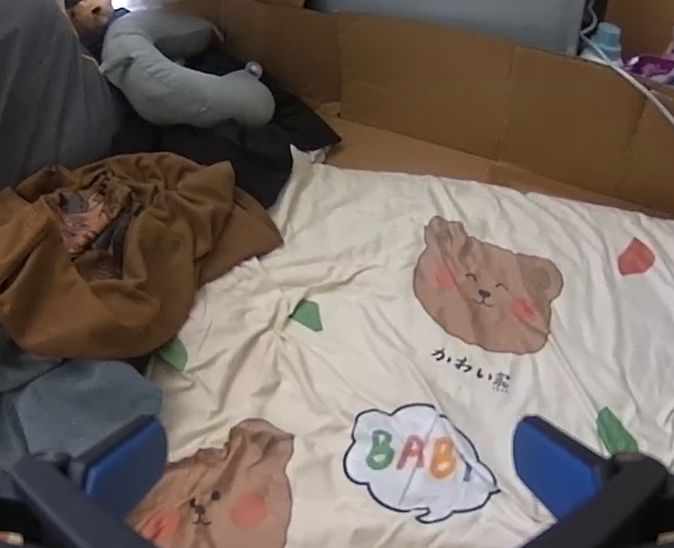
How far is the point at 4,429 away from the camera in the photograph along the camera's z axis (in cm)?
53.0

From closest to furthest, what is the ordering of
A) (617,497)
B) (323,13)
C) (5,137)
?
(617,497)
(5,137)
(323,13)

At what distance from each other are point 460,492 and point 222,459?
0.839 ft

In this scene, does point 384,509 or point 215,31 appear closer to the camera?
point 384,509

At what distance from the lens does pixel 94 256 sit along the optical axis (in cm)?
61.6

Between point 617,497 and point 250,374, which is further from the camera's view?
point 250,374

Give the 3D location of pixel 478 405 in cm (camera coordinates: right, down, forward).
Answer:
(16.0, 14.9, 61.1)

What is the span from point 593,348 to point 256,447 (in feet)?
1.399

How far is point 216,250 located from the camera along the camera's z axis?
72.0cm

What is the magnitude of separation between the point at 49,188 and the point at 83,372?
0.274 metres

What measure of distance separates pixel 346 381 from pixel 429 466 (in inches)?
5.42

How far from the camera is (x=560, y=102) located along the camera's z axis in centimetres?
78.3

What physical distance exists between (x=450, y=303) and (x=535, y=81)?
377mm

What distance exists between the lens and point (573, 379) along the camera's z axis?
62.5 centimetres

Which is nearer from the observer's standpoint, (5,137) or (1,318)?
(1,318)

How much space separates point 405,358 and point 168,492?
311 millimetres

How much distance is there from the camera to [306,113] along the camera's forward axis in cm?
94.1

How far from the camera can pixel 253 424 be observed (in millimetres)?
591

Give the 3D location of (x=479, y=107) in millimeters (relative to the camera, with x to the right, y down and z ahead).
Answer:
(231, -271, 864)

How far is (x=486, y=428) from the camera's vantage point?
1.938 feet

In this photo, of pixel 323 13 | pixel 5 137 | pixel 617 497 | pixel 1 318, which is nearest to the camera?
pixel 617 497

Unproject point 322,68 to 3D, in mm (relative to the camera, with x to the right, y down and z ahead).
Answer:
(-26, -361, 938)

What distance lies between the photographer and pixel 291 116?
921 mm
